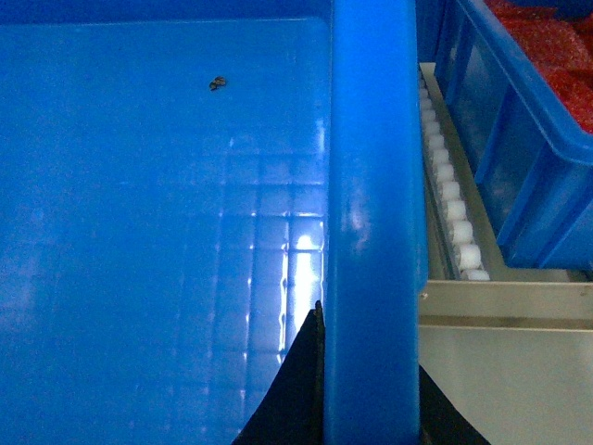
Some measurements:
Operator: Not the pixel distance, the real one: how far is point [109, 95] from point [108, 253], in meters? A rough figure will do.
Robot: 0.12 meters
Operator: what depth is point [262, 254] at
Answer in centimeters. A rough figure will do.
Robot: I'd say 23 centimeters.
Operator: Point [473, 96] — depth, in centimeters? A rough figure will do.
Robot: Maybe 49 centimeters.
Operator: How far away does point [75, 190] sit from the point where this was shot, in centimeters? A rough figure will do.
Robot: 25 centimeters, roughly.
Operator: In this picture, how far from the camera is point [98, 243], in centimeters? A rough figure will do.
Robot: The depth is 24 centimeters.
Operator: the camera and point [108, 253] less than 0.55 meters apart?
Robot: yes
